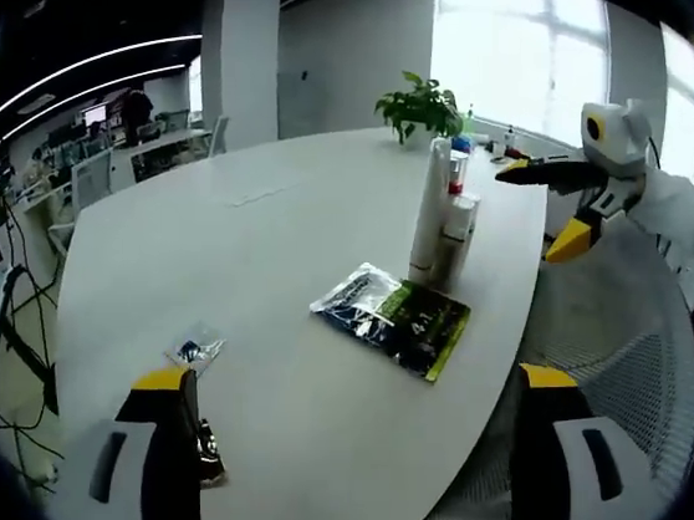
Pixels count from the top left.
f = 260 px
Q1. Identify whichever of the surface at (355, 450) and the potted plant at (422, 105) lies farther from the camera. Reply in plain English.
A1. Between the surface at (355, 450) and the potted plant at (422, 105), the more distant from the lens is the potted plant at (422, 105).

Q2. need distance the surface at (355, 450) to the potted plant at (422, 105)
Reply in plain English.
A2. The 3D distance between the surface at (355, 450) and the potted plant at (422, 105) comes to 111.8 cm.

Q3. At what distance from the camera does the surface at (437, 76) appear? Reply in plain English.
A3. The depth of the surface at (437, 76) is 205.5 cm.

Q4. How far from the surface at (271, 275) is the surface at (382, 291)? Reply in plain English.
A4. A string stretched from the surface at (382, 291) to the surface at (271, 275) would measure 15.1 cm.

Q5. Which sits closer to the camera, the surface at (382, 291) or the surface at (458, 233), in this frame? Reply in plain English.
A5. Comparing the surface at (382, 291) with the surface at (458, 233), the nearer to the camera is the surface at (458, 233).

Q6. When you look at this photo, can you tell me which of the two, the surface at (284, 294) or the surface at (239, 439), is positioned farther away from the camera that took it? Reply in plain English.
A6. When the surface at (284, 294) and the surface at (239, 439) are compared by camera distance, the farther is the surface at (284, 294).

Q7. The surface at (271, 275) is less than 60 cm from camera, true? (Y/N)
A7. Y

